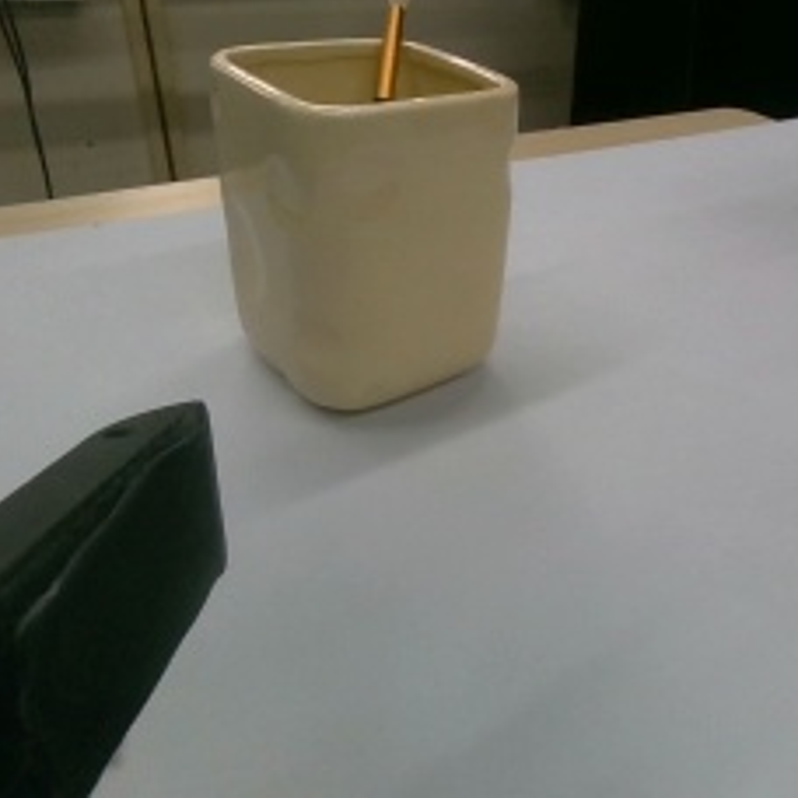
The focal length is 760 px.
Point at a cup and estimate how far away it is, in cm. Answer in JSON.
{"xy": [362, 176], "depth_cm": 22.0}
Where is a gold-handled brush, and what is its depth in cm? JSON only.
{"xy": [397, 19], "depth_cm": 28.1}
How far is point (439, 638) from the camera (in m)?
0.203
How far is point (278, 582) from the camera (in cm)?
21.3
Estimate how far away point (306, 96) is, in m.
0.277
